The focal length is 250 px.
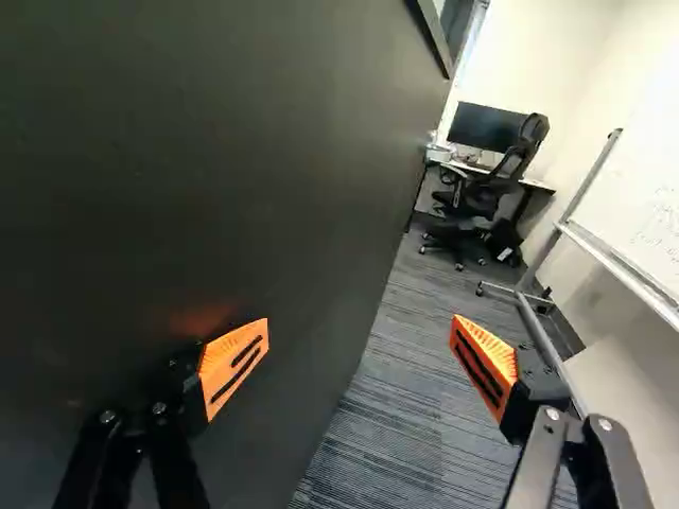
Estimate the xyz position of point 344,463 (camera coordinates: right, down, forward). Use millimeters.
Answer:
(-15, 700, 879)

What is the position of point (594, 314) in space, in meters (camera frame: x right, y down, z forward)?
(1.491, 0.302, 1.507)

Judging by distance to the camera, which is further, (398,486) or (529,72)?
(529,72)

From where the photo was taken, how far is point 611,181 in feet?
4.326

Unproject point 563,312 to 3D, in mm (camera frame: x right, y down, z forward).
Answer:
(1517, 336, 1763)

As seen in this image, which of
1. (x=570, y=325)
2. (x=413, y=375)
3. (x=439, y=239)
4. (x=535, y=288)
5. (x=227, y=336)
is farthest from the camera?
(x=439, y=239)

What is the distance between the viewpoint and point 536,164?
2.602 meters

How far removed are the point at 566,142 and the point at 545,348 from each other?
2067mm

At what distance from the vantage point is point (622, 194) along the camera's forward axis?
1.226 metres

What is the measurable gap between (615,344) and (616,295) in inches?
14.60

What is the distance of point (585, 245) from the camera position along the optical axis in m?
1.307

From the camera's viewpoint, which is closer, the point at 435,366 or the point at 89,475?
the point at 89,475

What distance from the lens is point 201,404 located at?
0.120 meters

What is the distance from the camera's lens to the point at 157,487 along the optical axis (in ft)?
0.257

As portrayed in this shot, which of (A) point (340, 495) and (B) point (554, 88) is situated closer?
(A) point (340, 495)

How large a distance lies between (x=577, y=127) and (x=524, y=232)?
99.9 cm

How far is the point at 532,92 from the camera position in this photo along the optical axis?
2337mm

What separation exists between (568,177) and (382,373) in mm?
2357

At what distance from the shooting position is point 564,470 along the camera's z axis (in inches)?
38.43

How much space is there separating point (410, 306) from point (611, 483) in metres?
1.658

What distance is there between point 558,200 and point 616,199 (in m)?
1.108

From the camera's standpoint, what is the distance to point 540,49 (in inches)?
85.84

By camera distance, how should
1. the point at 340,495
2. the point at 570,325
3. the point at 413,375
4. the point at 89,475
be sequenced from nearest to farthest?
the point at 89,475
the point at 340,495
the point at 413,375
the point at 570,325
